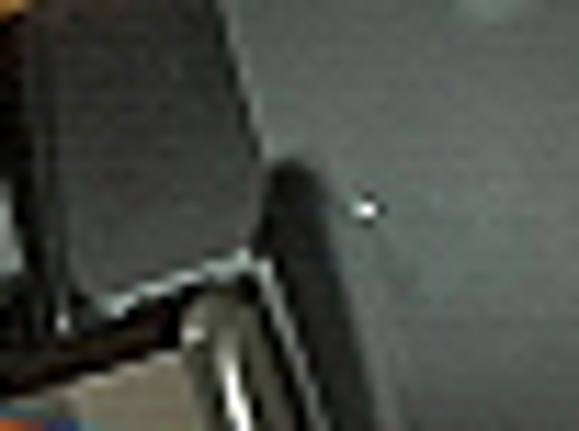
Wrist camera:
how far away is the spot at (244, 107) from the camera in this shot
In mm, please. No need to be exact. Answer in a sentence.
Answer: Looking through the camera, the spot at (244, 107) is about 607 millimetres away.
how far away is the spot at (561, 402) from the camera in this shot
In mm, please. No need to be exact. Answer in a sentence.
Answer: Looking through the camera, the spot at (561, 402) is about 492 millimetres away.
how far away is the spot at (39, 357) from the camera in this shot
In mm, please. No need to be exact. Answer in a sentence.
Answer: Looking through the camera, the spot at (39, 357) is about 565 millimetres away.
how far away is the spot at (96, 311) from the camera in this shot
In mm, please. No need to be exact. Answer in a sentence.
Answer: Looking through the camera, the spot at (96, 311) is about 662 millimetres away.
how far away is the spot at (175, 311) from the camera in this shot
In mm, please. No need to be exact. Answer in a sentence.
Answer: Looking through the camera, the spot at (175, 311) is about 545 millimetres away.
